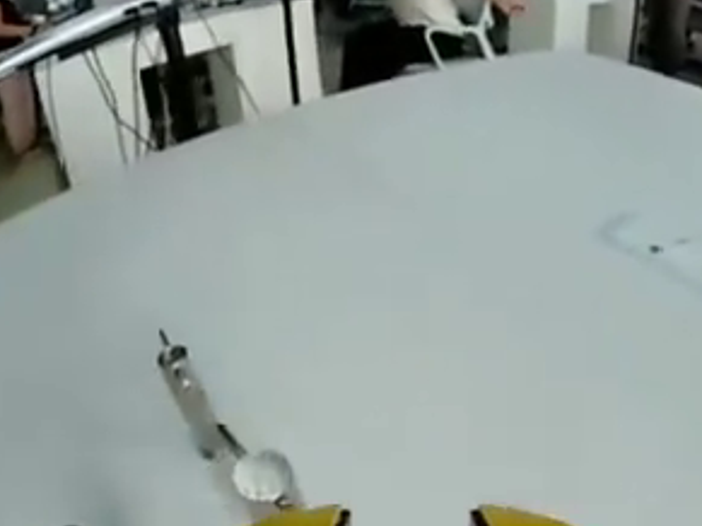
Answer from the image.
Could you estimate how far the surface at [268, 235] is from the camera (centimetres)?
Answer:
about 38.8 centimetres
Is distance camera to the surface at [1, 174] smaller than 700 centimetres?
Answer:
yes
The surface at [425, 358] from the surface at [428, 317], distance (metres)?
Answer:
about 0.034 metres
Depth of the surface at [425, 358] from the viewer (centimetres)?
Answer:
about 27.0 centimetres
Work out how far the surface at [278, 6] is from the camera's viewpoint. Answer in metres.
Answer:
about 1.902 metres
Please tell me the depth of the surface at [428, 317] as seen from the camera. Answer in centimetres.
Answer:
about 29.7 centimetres
